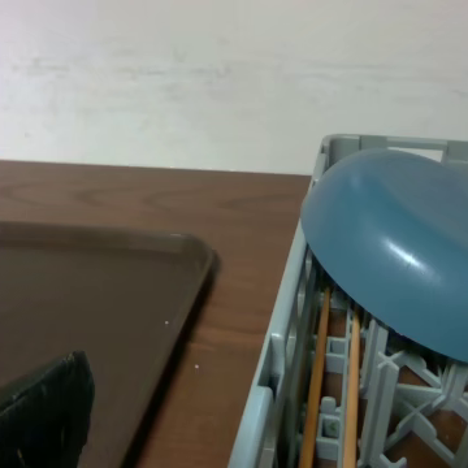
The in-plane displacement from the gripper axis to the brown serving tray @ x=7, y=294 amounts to 25.6 centimeters to the left and 13.5 centimeters down.
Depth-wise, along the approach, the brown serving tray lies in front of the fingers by 24.4 centimeters.
